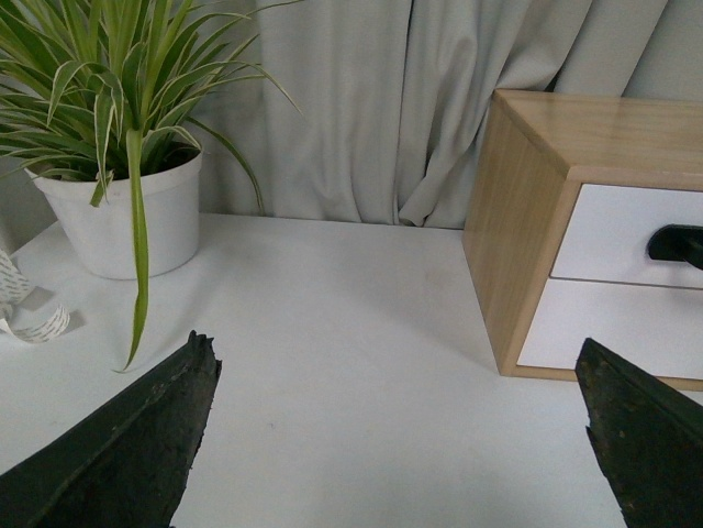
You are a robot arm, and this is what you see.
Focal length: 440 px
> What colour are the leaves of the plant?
Green, with paler edges
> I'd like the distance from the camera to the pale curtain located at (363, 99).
~0.549 m
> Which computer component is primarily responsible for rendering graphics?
The graphics processing unit (GPU)
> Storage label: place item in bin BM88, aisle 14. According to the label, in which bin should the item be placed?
The item should be placed in bin BM88.
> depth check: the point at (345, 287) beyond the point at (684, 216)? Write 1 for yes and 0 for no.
1
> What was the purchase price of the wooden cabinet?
The price of the cabinet cannot be determined from the photo.
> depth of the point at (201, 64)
~0.476 m
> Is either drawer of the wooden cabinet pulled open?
No, both drawers appear to be closed.
